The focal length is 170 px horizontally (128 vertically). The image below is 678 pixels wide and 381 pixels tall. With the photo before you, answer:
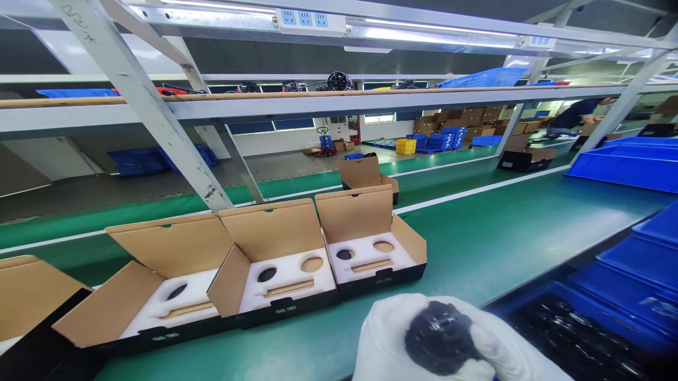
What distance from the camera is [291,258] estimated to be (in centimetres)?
46.4

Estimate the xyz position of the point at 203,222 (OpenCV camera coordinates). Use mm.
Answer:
(-312, 92, 371)

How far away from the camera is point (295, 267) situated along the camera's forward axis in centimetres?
44.2

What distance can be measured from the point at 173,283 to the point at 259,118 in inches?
29.43

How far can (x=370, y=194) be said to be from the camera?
17.44 inches

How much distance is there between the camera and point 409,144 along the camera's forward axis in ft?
16.24

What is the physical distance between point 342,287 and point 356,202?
252mm

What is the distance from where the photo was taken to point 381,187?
44.1 centimetres

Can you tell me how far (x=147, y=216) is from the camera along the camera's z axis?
93.3 cm

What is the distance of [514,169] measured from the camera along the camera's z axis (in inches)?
49.39

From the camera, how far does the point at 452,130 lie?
4746mm

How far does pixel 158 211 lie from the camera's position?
0.98 metres

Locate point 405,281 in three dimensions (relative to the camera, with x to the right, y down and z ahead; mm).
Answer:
(154, 289, 400)

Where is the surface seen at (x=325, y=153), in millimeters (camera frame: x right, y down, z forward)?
(-539, -1615, 5234)
